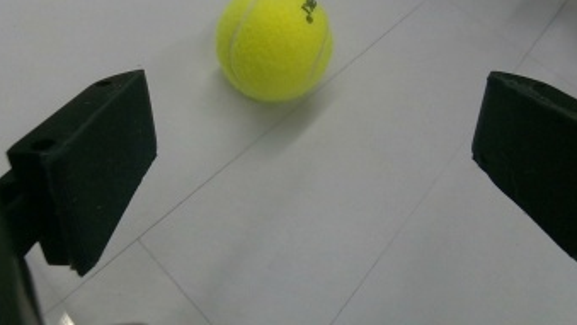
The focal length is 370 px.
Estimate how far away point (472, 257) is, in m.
0.203
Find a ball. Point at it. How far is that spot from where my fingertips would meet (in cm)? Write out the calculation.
Where the fingertips would meet: pixel (307, 105), depth ≈ 10.8 cm
Ball: pixel (273, 41), depth ≈ 18.2 cm
Forward = object depth - fingertip depth = 18.2 - 10.8 = 7.4 cm
Right of the fingertips ≈ -1.4 cm
Down from the fingertips ≈ -3.4 cm
Straight-line distance = sqrt(forward^2 + right^2 + down^2) = sqrt(7.4^2 + (-1.4)^2 + (-3.4)^2) = 8.3 cm
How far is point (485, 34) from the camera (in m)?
0.314
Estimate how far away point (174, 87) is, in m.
0.222
